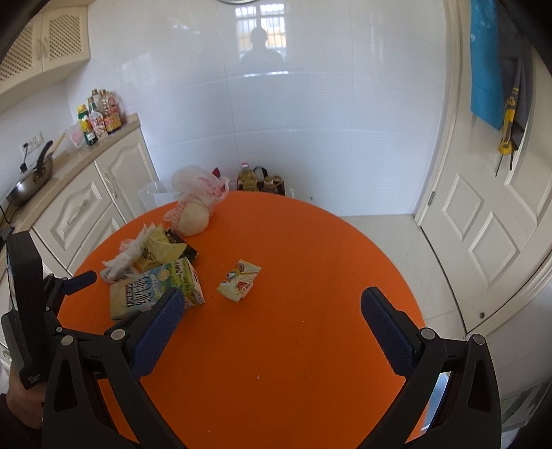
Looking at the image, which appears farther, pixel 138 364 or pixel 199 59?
pixel 199 59

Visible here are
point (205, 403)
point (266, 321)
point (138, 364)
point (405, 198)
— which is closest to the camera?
point (138, 364)

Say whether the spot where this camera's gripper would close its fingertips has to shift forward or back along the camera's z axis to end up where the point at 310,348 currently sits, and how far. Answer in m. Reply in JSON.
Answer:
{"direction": "forward", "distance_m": 0.059}

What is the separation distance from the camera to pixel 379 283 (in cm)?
23.3

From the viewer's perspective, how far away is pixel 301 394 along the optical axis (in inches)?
6.03

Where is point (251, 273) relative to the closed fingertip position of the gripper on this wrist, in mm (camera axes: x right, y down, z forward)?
(-24, 16, 107)

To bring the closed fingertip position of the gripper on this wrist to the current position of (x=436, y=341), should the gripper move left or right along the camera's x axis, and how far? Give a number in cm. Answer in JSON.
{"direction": "right", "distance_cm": 6.5}

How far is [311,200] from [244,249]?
1.039 meters

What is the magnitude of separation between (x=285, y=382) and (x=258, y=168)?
106.6 centimetres

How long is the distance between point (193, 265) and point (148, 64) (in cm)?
108.3

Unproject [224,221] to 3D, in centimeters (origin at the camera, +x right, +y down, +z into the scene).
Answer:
(-7.6, -0.9, 33.6)

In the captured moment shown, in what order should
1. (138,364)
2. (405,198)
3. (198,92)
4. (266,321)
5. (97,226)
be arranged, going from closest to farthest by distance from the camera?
(138,364)
(266,321)
(97,226)
(198,92)
(405,198)

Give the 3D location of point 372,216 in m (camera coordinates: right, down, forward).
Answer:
(0.681, -0.074, 1.328)

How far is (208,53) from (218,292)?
1.009 m

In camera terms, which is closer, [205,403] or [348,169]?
[205,403]

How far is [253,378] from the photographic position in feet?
0.551

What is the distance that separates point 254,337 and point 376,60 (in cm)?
114.7

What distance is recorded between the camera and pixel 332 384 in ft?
0.515

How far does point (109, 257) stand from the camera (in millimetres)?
298

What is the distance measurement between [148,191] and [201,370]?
1008 mm

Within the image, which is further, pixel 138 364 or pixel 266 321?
pixel 266 321

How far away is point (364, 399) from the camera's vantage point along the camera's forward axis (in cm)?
13.8

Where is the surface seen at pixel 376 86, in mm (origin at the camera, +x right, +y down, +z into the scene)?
(511, -685, 779)

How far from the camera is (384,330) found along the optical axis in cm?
7.9

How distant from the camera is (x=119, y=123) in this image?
0.811 meters

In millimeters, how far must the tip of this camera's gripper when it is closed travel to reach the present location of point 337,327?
122

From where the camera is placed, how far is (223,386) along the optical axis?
6.38 inches
